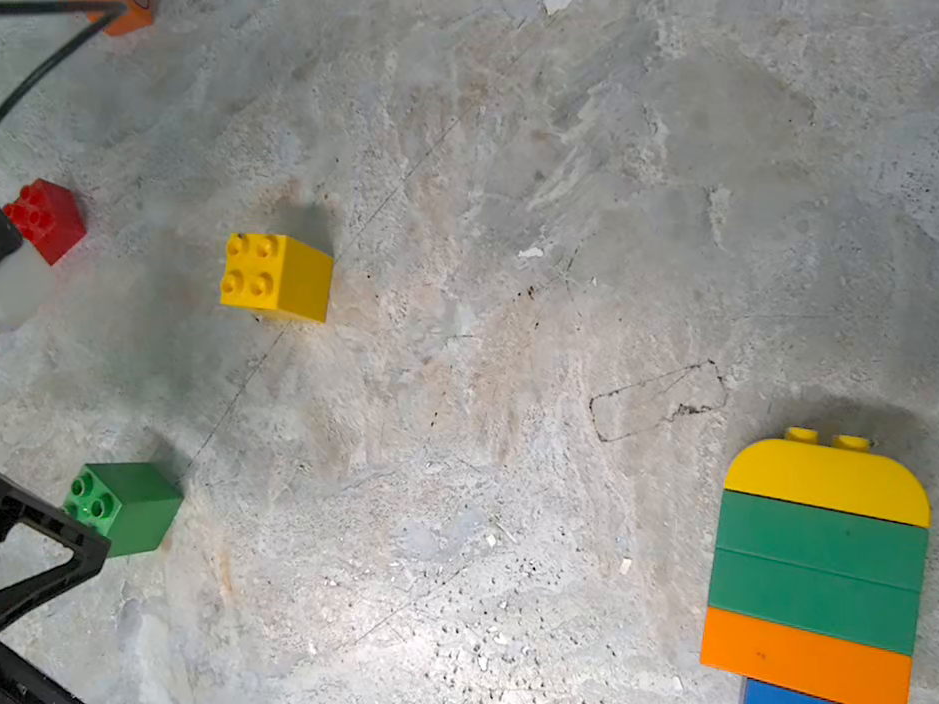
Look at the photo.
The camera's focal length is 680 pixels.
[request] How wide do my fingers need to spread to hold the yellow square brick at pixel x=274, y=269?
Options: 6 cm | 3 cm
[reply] 3 cm
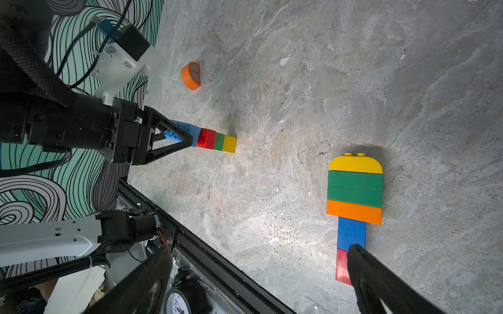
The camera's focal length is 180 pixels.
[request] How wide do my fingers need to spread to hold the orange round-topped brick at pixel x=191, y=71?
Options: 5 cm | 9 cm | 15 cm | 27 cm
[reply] 5 cm
